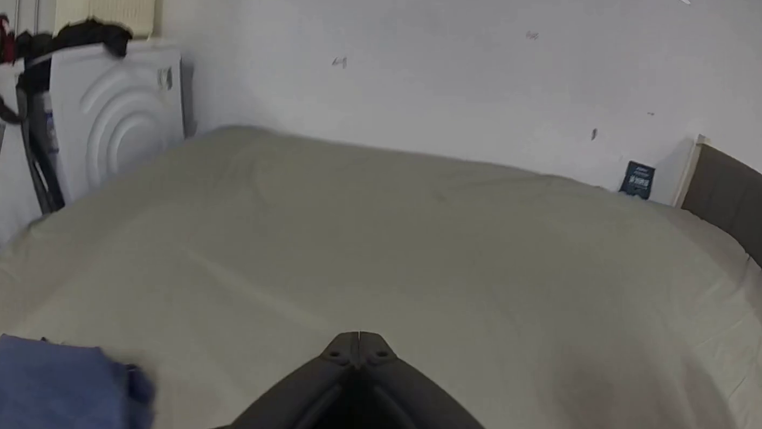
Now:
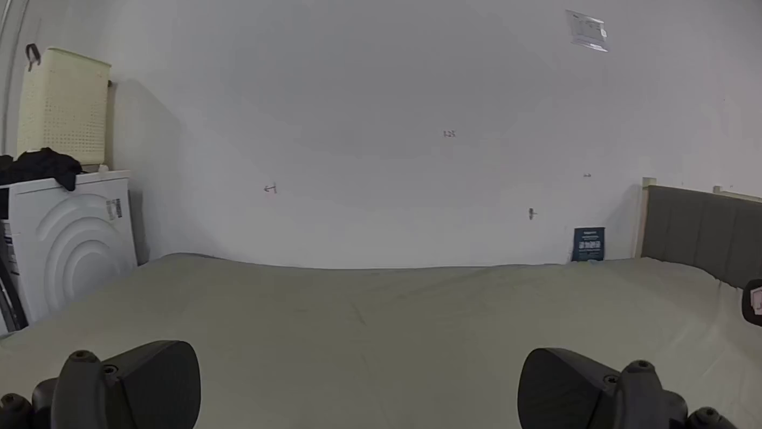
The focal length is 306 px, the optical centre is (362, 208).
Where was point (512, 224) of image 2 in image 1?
[575, 140]
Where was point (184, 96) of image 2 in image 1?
out of view
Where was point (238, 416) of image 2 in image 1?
[341, 279]
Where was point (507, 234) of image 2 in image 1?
[569, 149]
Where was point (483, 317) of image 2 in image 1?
[554, 217]
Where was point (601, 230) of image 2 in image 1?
[651, 171]
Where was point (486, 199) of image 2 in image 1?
[556, 109]
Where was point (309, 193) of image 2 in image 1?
[381, 71]
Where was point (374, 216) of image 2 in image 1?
[445, 104]
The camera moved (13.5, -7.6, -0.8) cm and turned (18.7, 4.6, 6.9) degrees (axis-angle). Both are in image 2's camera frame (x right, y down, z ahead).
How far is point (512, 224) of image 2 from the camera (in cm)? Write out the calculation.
Same point in image 1: (575, 140)
Lens distortion: too large to triangulate
Depth by eye: about 107.0 cm
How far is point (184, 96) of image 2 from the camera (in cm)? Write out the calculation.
Same point in image 1: out of view, so can't triangulate
Depth by eye: about 105.7 cm
